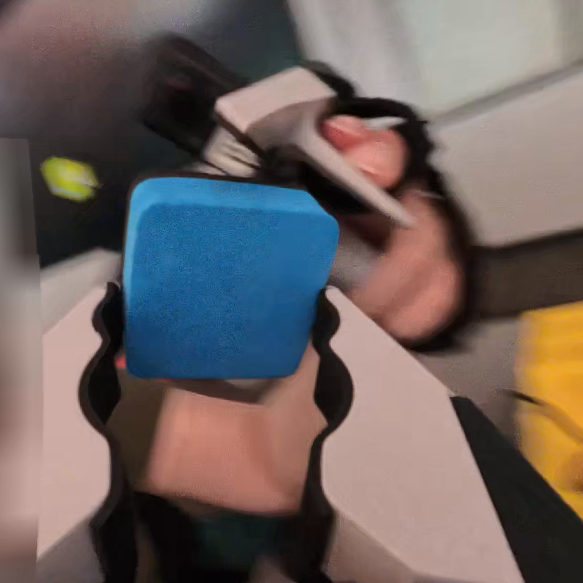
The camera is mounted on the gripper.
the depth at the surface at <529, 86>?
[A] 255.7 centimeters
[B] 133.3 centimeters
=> [A]
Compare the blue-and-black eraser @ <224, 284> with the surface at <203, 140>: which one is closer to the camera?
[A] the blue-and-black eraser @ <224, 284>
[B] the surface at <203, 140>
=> [A]
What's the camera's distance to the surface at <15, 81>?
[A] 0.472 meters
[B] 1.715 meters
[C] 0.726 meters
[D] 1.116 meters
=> [B]
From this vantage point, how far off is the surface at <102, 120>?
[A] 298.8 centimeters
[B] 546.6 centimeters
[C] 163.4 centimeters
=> [C]
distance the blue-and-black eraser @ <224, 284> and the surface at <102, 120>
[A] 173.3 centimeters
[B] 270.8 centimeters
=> [A]
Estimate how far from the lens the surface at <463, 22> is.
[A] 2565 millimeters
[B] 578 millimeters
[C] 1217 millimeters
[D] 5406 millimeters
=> [A]
